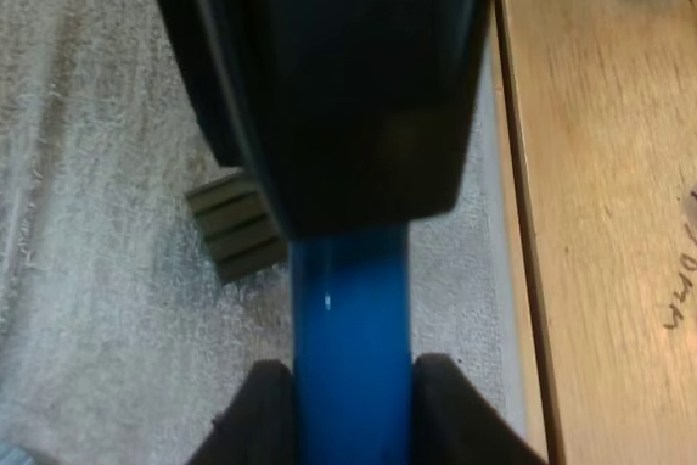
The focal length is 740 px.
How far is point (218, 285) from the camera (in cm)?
30.5
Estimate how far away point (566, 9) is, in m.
0.367
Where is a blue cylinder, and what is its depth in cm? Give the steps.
Position in the image: (349, 279)
Opposite edges: (294, 348), (408, 344)
Size in pixels = sqrt((408 - 294)^2 + (348 - 344)^2) = 114 px
Physical size ≈ 1.4 cm
Distance = focal length * physical size / size in pixels = 740 * 1.4 / 114 = 9.1 cm
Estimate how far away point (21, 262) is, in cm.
30.7
